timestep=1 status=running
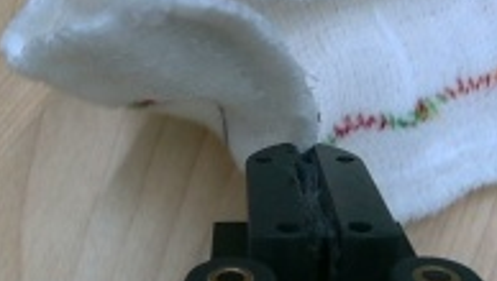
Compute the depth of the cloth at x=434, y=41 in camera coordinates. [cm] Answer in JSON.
{"estimate_cm": 14.8}
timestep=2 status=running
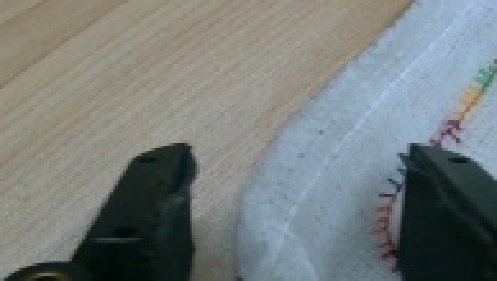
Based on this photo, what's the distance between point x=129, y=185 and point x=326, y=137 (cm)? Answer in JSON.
{"estimate_cm": 4.0}
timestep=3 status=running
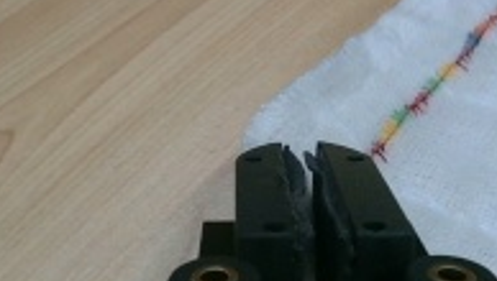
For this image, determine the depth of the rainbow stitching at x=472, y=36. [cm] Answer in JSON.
{"estimate_cm": 19.0}
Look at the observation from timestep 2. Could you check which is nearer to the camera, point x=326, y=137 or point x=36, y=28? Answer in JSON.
{"estimate": "point x=326, y=137"}
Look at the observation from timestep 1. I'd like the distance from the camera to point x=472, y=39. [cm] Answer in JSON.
{"estimate_cm": 14.7}
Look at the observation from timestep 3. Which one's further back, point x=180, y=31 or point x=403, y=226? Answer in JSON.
{"estimate": "point x=180, y=31"}
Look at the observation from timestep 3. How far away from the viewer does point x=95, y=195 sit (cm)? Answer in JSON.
{"estimate_cm": 15.8}
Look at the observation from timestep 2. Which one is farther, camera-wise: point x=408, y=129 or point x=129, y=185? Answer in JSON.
{"estimate": "point x=408, y=129"}
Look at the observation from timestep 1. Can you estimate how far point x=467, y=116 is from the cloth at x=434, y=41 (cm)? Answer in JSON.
{"estimate_cm": 2.3}
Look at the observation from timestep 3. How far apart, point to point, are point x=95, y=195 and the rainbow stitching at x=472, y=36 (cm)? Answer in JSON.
{"estimate_cm": 13.2}
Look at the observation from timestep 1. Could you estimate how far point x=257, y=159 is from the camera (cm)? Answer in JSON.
{"estimate_cm": 10.6}
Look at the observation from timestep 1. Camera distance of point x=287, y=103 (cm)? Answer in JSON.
{"estimate_cm": 10.8}
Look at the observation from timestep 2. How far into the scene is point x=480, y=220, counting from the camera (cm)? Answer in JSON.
{"estimate_cm": 7.3}
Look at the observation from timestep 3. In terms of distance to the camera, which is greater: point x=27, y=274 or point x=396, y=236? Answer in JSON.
{"estimate": "point x=27, y=274"}
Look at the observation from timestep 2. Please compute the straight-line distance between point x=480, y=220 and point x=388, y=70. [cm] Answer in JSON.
{"estimate_cm": 5.2}
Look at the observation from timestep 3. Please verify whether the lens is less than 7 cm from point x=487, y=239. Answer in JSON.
{"estimate": false}
